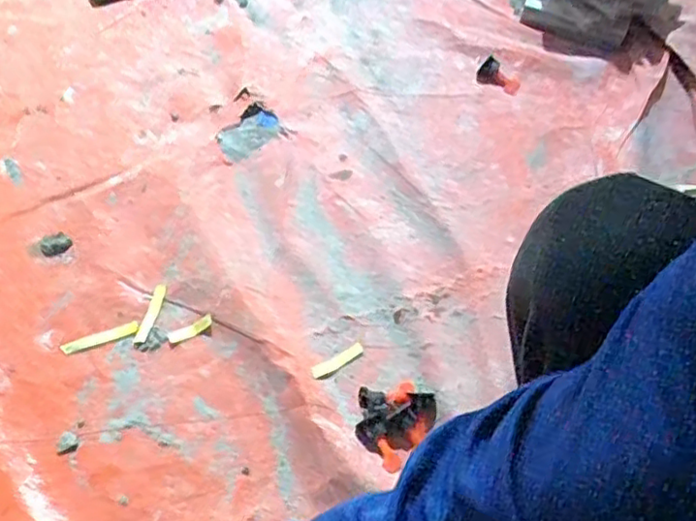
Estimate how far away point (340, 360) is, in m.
0.69
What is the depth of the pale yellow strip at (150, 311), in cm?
72.1
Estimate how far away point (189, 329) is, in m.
0.70
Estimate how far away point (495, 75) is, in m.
0.88
